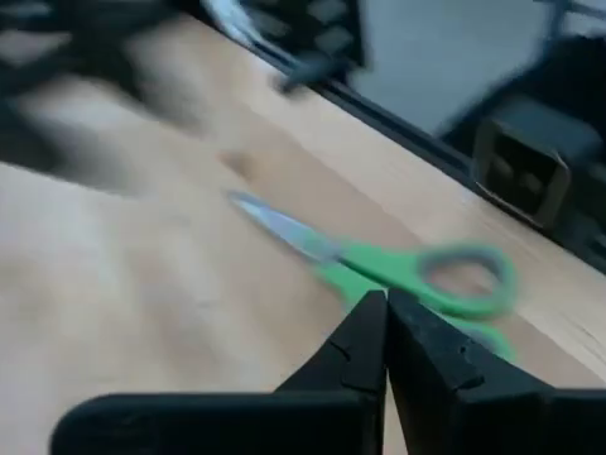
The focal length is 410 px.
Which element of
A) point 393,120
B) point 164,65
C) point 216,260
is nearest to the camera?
point 216,260

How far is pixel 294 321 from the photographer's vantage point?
0.199m

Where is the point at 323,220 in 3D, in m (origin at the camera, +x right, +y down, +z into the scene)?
(0.012, -0.004, 0.234)

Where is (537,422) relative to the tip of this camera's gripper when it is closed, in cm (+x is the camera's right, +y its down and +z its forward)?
(0.0, -0.3, -7.3)

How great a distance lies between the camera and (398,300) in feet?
0.311

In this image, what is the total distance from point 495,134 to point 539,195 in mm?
35

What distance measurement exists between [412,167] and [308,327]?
11.6 cm

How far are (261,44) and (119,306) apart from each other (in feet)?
0.882

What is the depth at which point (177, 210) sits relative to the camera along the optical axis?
0.271 metres

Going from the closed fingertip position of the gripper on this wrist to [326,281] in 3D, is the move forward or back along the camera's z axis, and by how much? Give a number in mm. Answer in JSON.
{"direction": "forward", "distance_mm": 100}

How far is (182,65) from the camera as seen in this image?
0.394m

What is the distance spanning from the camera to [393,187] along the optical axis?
236 millimetres

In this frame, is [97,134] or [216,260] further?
[97,134]

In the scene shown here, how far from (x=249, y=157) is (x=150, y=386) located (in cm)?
15.5

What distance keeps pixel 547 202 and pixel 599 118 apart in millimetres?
372

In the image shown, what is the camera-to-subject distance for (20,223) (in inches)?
11.84

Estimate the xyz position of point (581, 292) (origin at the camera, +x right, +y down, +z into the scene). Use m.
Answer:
(0.125, 0.029, 0.170)

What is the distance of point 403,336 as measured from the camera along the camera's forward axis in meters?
0.080

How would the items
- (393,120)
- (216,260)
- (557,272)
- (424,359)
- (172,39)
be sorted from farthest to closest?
1. (172,39)
2. (393,120)
3. (216,260)
4. (557,272)
5. (424,359)

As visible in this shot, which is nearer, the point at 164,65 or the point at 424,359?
the point at 424,359

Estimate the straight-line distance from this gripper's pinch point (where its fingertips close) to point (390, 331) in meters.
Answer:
0.023

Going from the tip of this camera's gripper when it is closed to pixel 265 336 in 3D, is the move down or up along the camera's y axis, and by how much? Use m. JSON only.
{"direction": "down", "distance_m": 0.032}

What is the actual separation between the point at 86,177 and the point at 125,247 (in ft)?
0.296

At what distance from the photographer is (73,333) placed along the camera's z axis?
0.751ft

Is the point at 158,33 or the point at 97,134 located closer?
the point at 97,134

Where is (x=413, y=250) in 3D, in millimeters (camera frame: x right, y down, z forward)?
(57, 12, 206)

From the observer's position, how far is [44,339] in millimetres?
231
